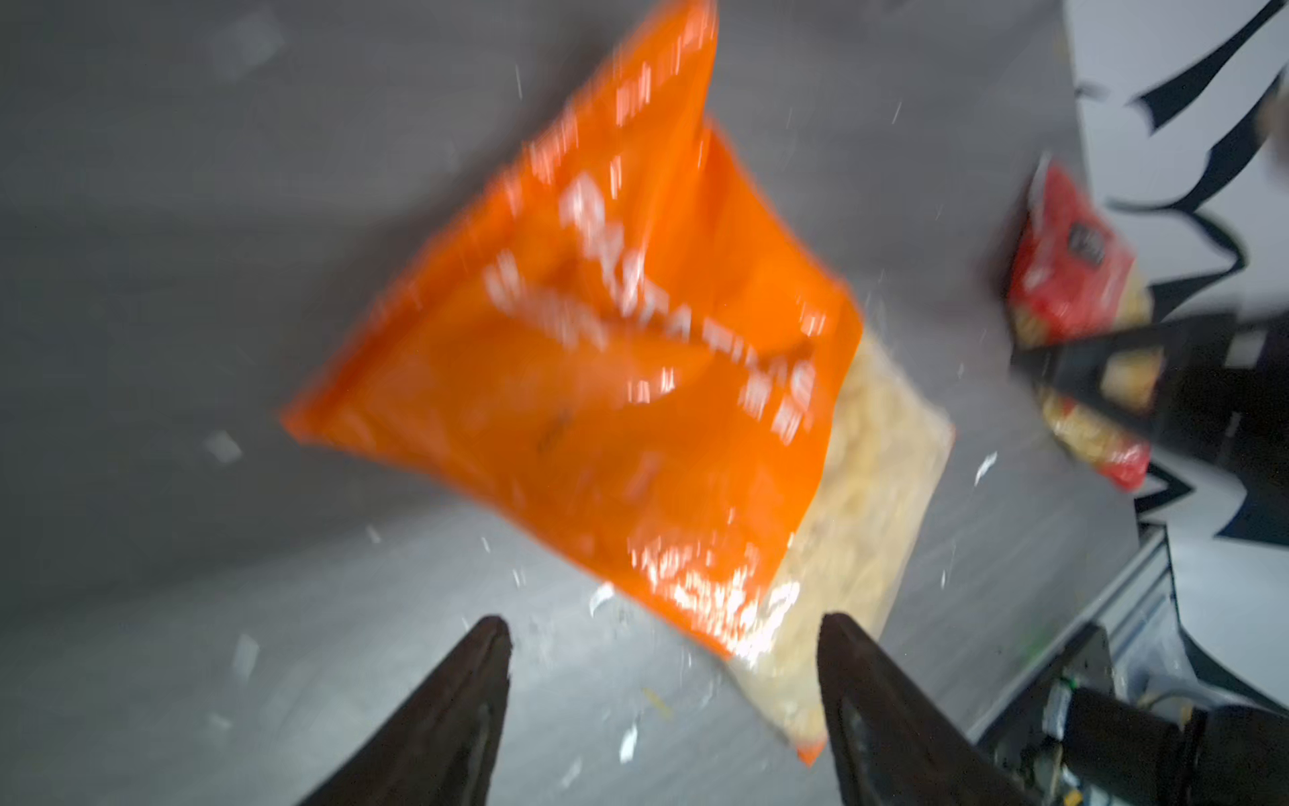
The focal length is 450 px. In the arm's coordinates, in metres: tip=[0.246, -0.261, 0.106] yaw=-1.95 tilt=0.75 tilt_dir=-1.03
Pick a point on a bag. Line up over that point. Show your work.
Bag: pixel (611, 356)
Spot straight below the gripper: (536, 550)
Offset right in the picture ≈ 0.013 m
Offset up in the picture ≈ 0.067 m
Picture right, in the arm's axes = (cos(yaw), sin(yaw)) = (cos(-1.95), sin(-1.95)) = (-0.370, -0.929)
Picture up, in the arm's axes = (-sin(yaw), cos(yaw)) = (0.929, -0.370)
Move = offset right * picture right + offset up * picture up = 0.013 * (-0.370, -0.929) + 0.067 * (0.929, -0.370) = (0.057, -0.037) m
Target = tip + move = (0.246, -0.261) + (0.057, -0.037) = (0.303, -0.298) m
Distance to move = sqrt(0.057^2 + (-0.037)^2) = 0.068 m
Lined up before moving (within 0.02 m)? 0.068 >= 0.02, so no
